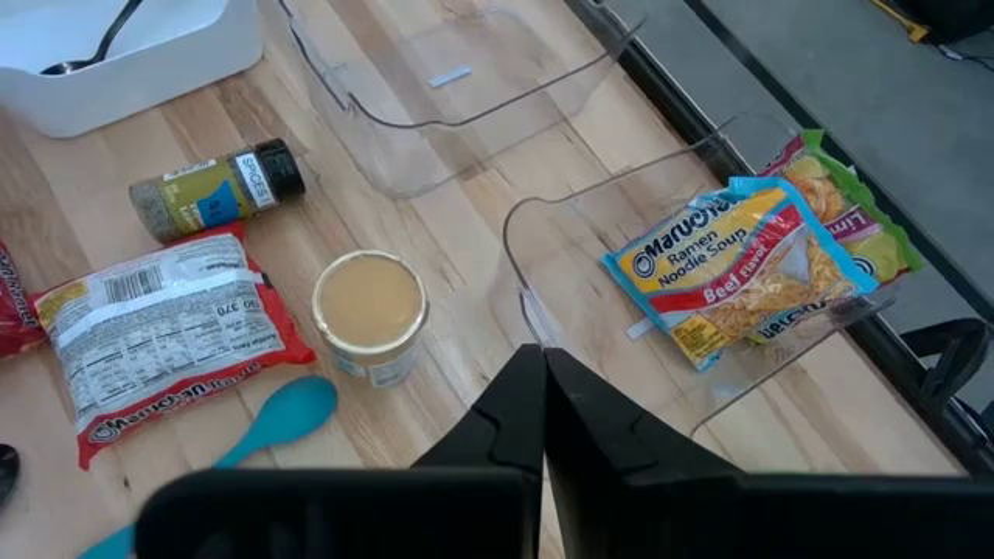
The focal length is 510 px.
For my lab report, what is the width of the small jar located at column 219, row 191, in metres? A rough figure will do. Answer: 0.04m
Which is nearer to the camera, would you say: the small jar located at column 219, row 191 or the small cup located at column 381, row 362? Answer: the small cup
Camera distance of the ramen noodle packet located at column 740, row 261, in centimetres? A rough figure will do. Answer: 35cm
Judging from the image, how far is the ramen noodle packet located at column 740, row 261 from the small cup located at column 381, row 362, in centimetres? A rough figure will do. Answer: 25cm
